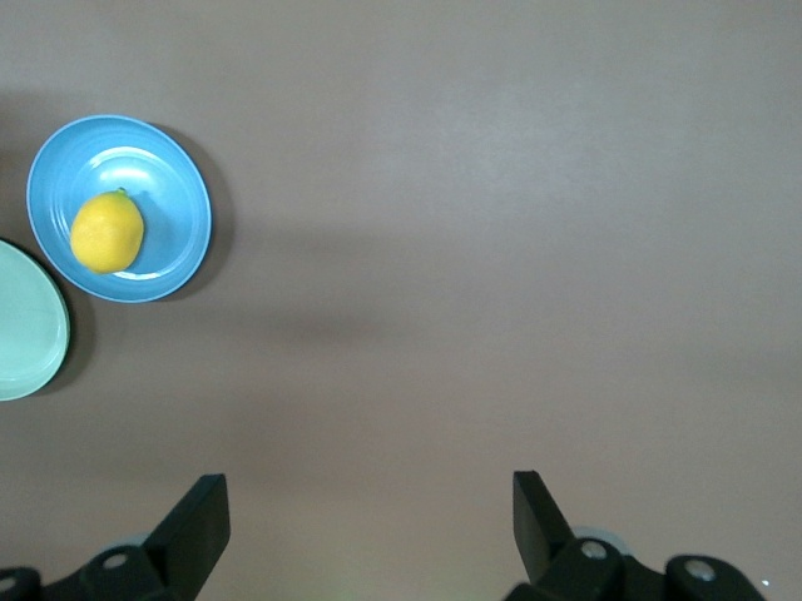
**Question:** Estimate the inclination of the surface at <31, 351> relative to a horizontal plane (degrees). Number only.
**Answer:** 5

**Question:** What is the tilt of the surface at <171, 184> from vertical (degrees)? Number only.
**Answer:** 87

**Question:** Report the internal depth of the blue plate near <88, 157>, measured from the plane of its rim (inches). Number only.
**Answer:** 0.6

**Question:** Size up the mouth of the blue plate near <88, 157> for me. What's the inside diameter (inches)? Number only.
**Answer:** 7.4

